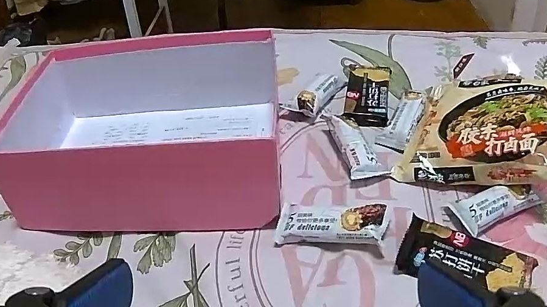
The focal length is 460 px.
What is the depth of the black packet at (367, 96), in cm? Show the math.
Actual size ≈ 5.4 cm
Edges: (345, 95), (388, 97)
Size in pixels = √((388 - 345)² + (97 - 95)²) = 43 px
Depth = focal length · actual size / size in pixels = 460 · 5.4 / 43 = 57.8 cm
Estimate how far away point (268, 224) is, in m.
0.439
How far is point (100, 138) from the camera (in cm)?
55.1
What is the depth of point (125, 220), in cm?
42.5
